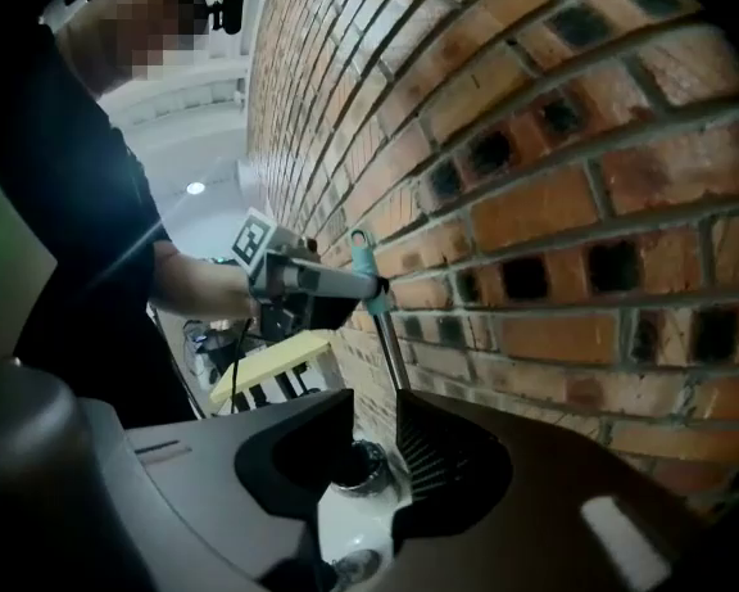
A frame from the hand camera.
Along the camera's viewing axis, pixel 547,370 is 14.8 centimeters out.
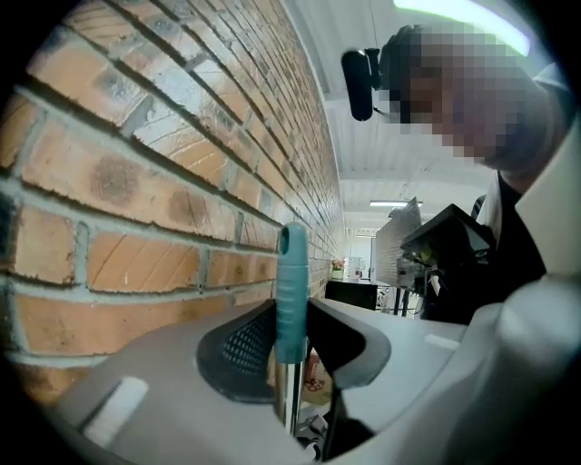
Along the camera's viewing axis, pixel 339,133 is 164.8 centimeters out.
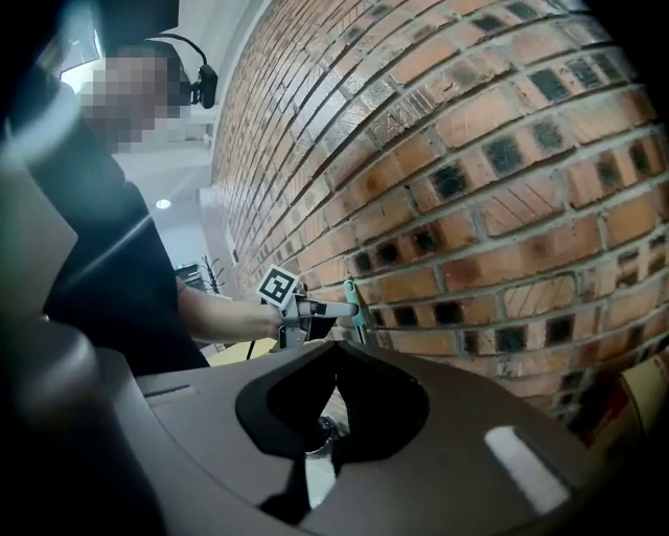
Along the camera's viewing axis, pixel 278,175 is 42.1 centimeters out.
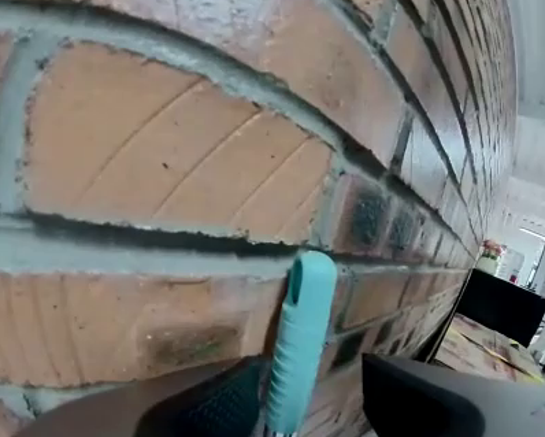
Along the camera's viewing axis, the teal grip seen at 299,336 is 9.3 centimeters out.
